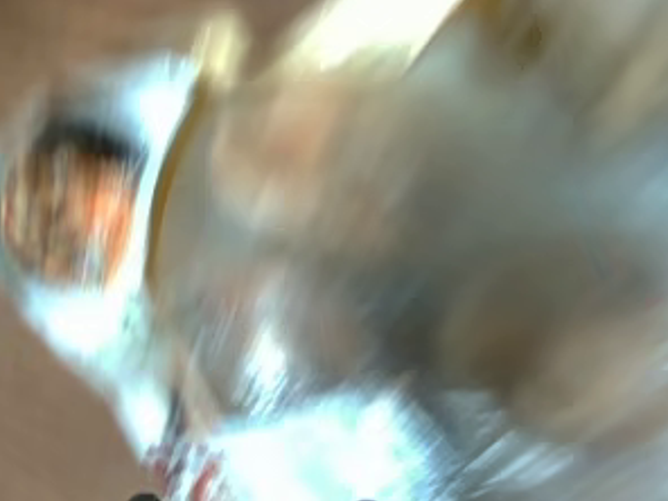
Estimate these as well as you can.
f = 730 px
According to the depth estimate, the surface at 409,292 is 156 mm from the camera.
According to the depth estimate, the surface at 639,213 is 141 mm from the camera.
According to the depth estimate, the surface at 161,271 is 149 mm from the camera.
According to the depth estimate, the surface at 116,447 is 190 mm from the camera.
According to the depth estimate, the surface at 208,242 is 158 mm from the camera.
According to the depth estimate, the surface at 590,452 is 150 mm from the camera.
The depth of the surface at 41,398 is 196 mm.
